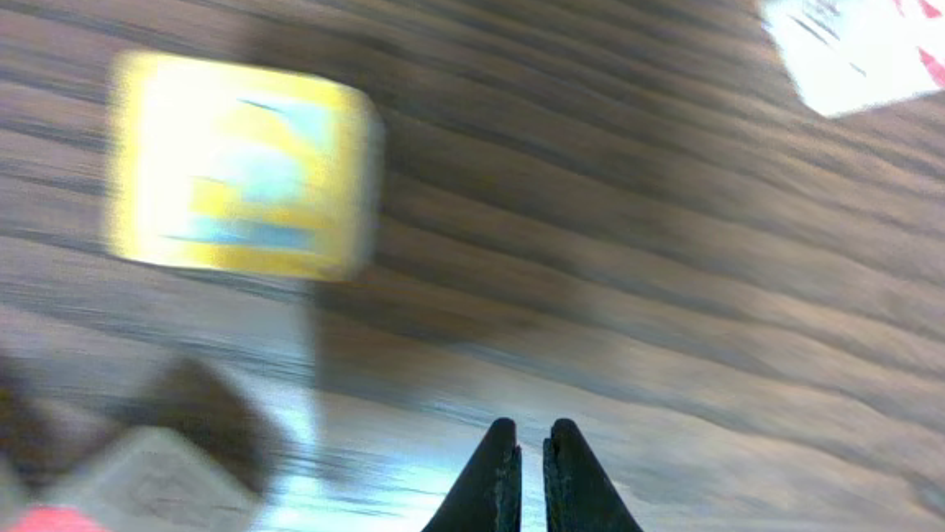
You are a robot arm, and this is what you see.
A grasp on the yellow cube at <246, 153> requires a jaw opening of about thirty millimetres.
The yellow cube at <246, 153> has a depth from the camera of seventy-eight millimetres.
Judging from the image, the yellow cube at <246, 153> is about fifty millimetres long.
